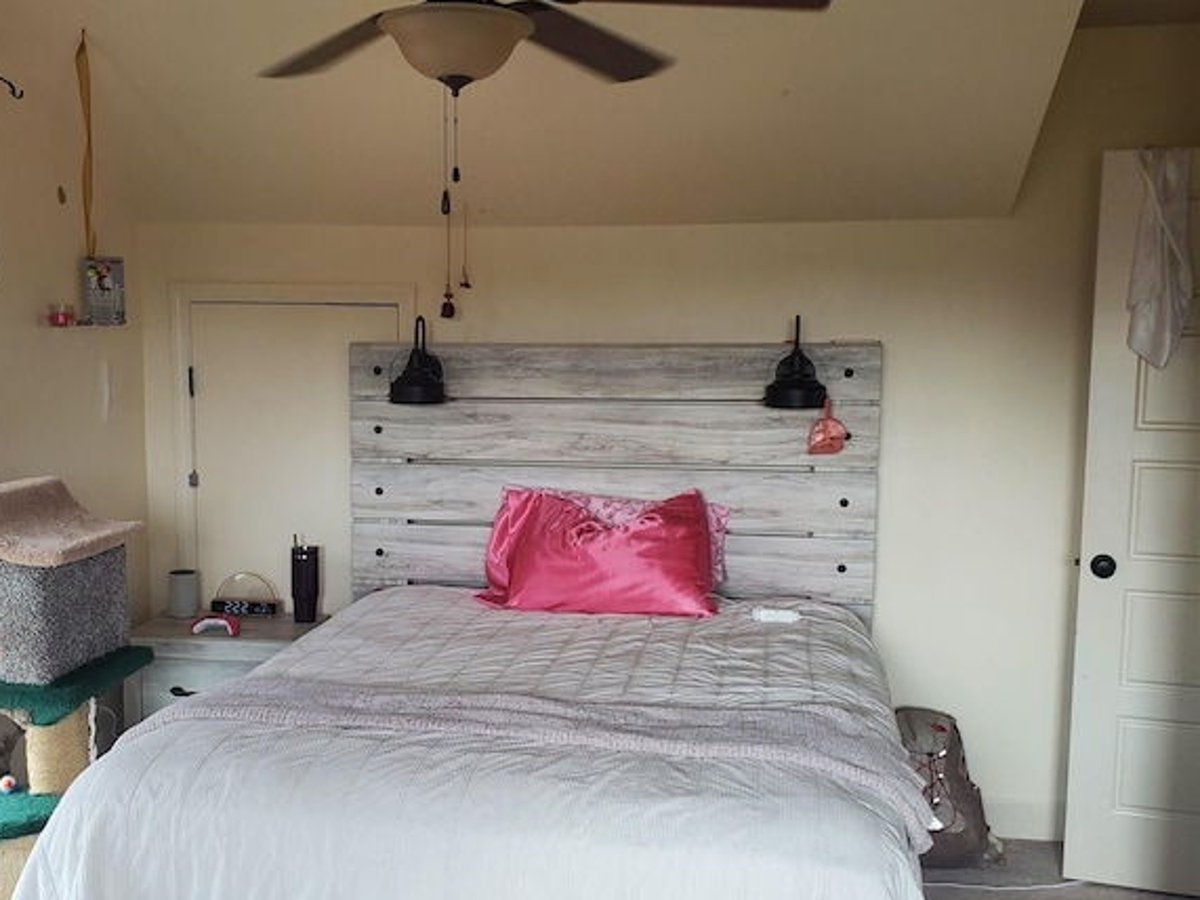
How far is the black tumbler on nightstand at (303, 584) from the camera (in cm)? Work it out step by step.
Endpoints: (305, 544), (305, 624)
True size ≈ 26.0 cm
Apparent size = 624 - 544 = 80 px
Focal length ≈ 1360 px
Distance from the camera = focal length · true size / apparent size = 1360 · 26.0 / 80 = 442.0 cm
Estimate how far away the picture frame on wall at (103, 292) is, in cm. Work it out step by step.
Endpoints: (102, 256), (105, 327)
True size ≈ 21.1 cm
Apparent size = √((105 - 102)² + (327 - 256)²) = 71 px
Distance from the camera = focal length · true size / apparent size = 1360 · 21.1 / 71 = 404.2 cm
